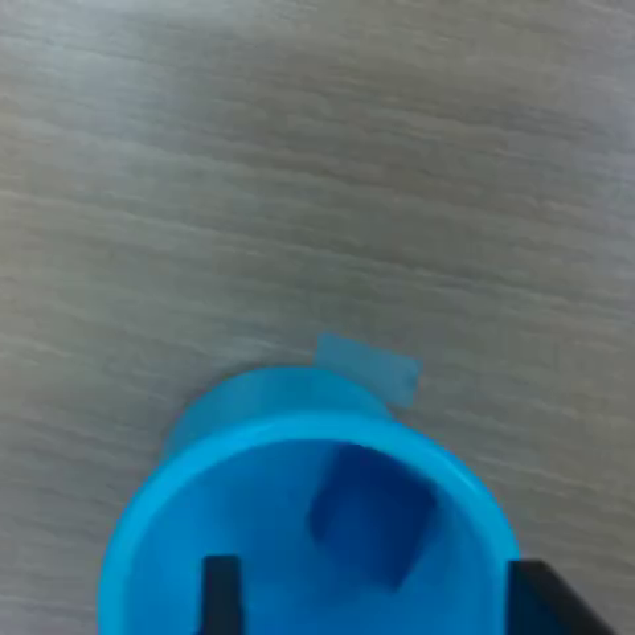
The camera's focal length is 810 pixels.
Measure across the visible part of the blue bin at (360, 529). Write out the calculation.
Real span ≈ 8.2 cm
Opposite edges: (132, 500), (494, 500)
Span in pixels = 494 - 132 = 362 px
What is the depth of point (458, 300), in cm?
24.9
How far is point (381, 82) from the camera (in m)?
0.23
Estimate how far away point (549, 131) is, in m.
0.24
